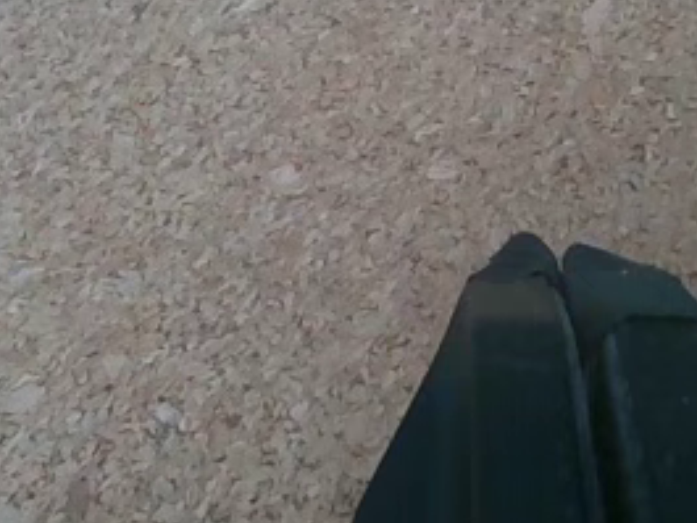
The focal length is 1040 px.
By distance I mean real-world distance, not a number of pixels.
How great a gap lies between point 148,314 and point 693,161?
64 mm

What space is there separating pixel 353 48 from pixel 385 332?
0.05 metres

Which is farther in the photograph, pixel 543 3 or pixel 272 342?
pixel 543 3

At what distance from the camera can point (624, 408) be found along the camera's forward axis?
7.0cm

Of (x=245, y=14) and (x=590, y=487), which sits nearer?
(x=590, y=487)

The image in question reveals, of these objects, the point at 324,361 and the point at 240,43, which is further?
the point at 240,43

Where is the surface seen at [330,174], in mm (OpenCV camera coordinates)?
(-2, -10, 125)

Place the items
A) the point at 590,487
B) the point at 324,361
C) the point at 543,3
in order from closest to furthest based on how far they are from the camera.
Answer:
1. the point at 590,487
2. the point at 324,361
3. the point at 543,3

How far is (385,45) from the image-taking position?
137 millimetres

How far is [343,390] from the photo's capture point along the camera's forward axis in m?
0.11

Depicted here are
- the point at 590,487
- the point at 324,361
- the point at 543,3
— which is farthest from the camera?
the point at 543,3

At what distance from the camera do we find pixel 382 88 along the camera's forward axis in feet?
0.43

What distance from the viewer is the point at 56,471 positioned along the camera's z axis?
108 millimetres

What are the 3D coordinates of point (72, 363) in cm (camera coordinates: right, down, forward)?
(-2.9, 1.1, 11.5)

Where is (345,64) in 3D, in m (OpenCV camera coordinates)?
(0.000, -0.026, 0.137)

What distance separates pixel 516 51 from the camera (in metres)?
0.13

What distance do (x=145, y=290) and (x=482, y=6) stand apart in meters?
0.06

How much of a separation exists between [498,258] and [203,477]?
36 mm

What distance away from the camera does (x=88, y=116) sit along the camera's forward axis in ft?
0.46

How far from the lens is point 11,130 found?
0.14 meters

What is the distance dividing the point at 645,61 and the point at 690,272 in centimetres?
3.3

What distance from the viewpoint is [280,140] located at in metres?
0.13

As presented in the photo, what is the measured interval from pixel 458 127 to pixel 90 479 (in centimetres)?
5.7
